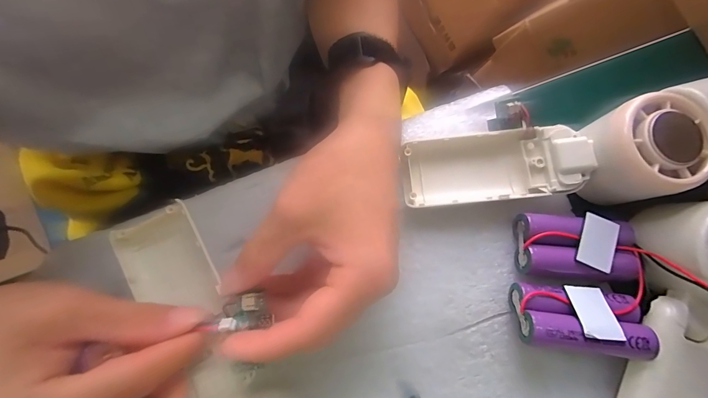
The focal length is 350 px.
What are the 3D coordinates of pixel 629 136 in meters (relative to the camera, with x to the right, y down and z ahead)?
(0.147, -0.033, 0.188)

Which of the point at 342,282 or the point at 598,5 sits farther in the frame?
the point at 598,5

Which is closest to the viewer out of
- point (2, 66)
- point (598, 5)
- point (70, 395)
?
point (70, 395)

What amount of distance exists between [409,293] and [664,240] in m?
0.142

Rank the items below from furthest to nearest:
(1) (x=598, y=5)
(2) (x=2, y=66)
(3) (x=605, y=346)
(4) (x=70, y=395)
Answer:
(1) (x=598, y=5), (2) (x=2, y=66), (3) (x=605, y=346), (4) (x=70, y=395)

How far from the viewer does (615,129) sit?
0.195m

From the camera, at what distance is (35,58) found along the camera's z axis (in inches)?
8.29

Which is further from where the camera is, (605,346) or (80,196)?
(80,196)

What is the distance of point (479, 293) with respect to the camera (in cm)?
21.2

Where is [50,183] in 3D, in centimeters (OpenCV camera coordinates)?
(-24.9, -1.3, 28.9)

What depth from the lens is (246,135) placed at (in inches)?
13.33

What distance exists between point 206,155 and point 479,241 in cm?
25.1

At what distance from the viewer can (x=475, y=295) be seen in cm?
21.2

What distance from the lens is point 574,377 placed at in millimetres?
204

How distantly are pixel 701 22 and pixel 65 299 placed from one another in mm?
429

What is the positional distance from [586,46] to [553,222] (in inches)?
15.10

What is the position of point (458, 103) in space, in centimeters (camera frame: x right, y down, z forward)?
(7.3, -6.7, 24.7)

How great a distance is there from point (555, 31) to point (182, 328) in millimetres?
579

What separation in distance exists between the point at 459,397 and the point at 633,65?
0.318 metres

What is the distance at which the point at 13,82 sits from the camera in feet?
0.705

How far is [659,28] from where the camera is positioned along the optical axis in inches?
14.44

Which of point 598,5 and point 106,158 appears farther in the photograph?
point 598,5

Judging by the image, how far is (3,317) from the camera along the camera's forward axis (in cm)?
14.1
